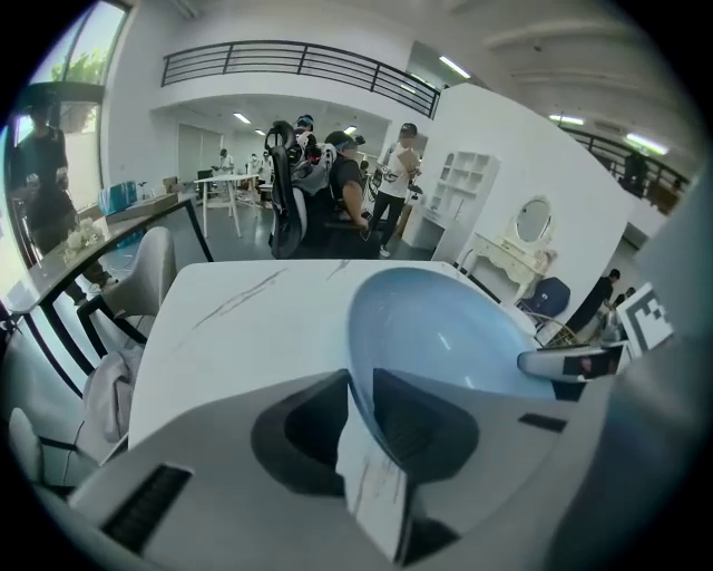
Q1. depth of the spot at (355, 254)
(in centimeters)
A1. 110.3 cm or so.

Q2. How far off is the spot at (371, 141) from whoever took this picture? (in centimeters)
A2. About 386.3 cm from the camera.

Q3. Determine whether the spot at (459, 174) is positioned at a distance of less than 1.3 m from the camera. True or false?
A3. False

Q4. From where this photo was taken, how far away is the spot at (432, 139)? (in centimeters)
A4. The camera is 270.1 cm from the spot at (432, 139).

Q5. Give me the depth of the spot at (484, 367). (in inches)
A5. 6.2 in, roughly.

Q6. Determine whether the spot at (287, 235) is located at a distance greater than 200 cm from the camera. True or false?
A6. False

